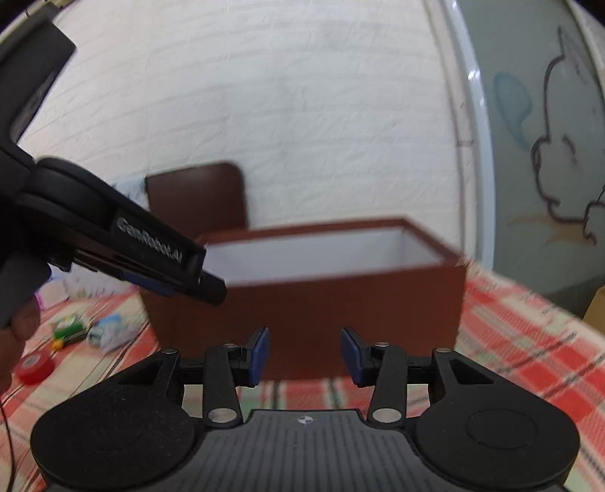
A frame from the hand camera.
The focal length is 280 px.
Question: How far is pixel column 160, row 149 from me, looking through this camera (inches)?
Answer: Roughly 19.8 in from the viewpoint.

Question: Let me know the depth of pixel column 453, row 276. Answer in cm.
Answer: It's 20.0 cm away.

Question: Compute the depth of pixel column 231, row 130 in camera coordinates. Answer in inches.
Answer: Estimated at 20.0 in.

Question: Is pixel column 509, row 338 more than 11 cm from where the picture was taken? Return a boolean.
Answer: True

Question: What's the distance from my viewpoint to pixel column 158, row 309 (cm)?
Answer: Around 22.0 cm.

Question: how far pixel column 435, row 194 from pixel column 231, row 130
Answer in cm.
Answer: roughly 46.2 cm

